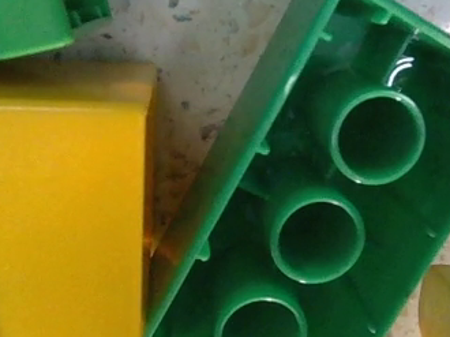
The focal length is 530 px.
Does the green lego at column 368, row 126 need moving right or left to be centred horizontally in the frame? Format: JSON -> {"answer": "left"}
Is the yellow block at column 2, row 176 within 10 cm of the gripper's fingertips by straight-line distance? Format: JSON -> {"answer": true}
Which vertical direction in the image should the gripper move in to line up with the green lego at column 368, row 126? Format: JSON -> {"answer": "up"}
